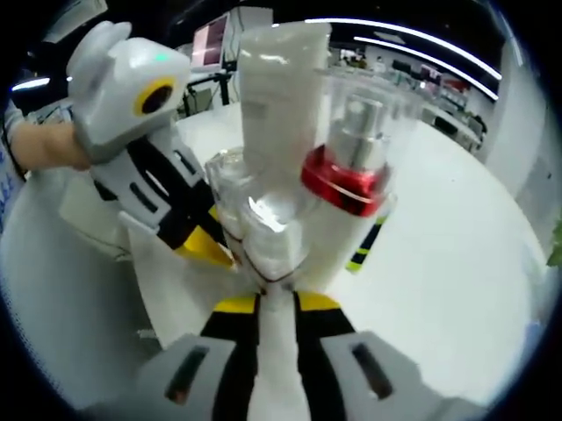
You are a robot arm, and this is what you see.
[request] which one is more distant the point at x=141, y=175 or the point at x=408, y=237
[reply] point at x=408, y=237
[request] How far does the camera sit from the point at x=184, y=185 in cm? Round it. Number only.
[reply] 13
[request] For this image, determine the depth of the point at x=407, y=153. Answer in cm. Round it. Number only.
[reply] 36
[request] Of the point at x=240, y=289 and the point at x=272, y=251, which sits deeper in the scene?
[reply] point at x=240, y=289
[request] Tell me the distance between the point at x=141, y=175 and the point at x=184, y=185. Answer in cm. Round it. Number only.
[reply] 4
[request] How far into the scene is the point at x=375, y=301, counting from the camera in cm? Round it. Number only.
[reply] 15
